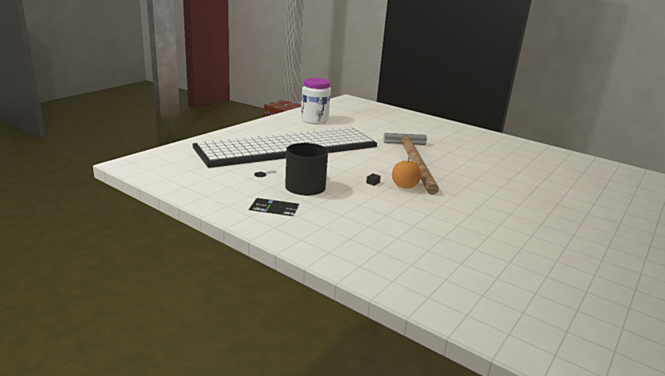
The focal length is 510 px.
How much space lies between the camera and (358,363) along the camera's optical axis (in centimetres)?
170.3

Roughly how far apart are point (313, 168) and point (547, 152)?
2.338ft

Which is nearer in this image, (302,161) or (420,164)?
(302,161)

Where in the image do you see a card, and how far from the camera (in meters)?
[274,207], 0.960 meters

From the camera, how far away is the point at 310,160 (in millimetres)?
987

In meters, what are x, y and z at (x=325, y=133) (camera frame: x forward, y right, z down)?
(1.323, -0.019, -0.141)

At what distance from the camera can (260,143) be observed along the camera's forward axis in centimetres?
121.9

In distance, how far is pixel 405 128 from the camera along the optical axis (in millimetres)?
1468

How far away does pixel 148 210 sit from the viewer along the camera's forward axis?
2.560 metres

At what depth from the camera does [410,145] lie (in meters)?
1.259

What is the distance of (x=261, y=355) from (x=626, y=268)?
1198mm

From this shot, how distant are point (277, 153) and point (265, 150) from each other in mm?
32

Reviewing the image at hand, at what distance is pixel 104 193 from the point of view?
8.853ft

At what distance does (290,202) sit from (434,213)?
0.278m

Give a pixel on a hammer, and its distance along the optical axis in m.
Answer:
(414, 156), 1.196 m

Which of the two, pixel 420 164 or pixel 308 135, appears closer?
pixel 420 164

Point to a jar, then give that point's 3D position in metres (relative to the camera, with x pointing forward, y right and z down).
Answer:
[315,101], at (1.407, -0.046, -0.238)

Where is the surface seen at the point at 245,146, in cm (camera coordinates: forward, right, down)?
(119.3, -20.2, -9.6)

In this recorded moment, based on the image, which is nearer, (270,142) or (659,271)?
(659,271)

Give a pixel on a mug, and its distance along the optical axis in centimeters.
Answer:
[306,169], 99.3 centimeters

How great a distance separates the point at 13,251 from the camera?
2.150m
